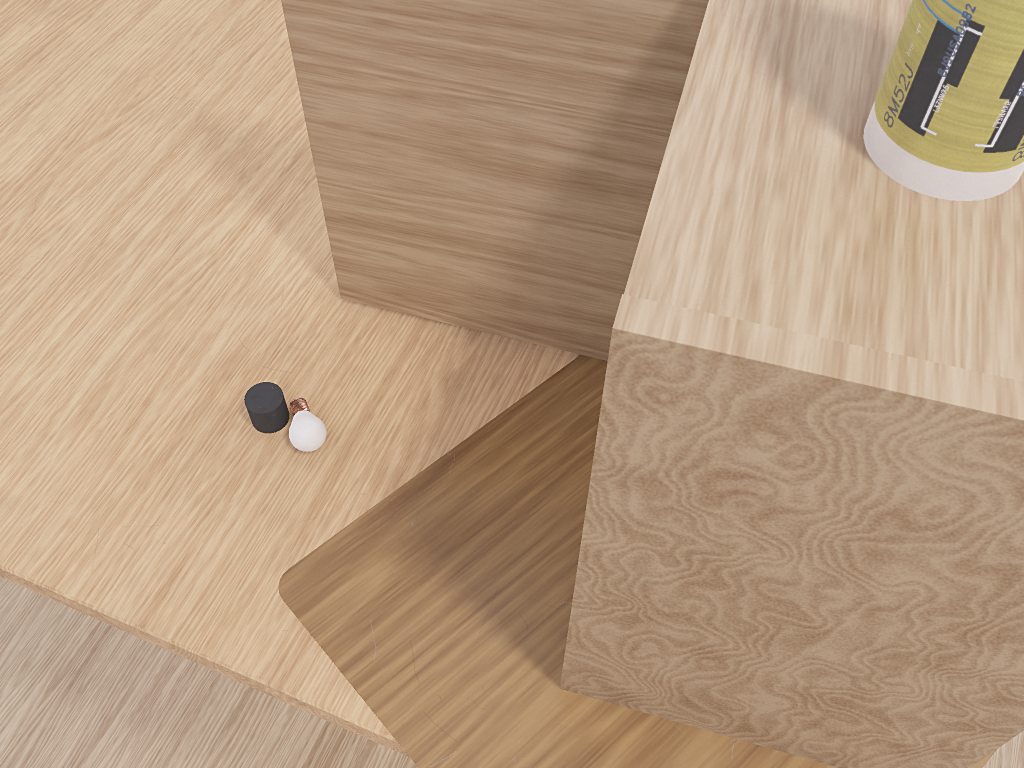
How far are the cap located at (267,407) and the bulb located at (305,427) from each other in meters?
0.036
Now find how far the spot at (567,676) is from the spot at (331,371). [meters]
0.327
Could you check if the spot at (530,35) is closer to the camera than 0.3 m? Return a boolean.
False
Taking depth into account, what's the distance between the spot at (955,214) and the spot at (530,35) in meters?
0.300
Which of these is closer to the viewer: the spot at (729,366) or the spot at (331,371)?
spot at (729,366)
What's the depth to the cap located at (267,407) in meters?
0.760
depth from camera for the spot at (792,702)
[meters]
0.569
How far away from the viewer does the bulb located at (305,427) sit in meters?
0.750
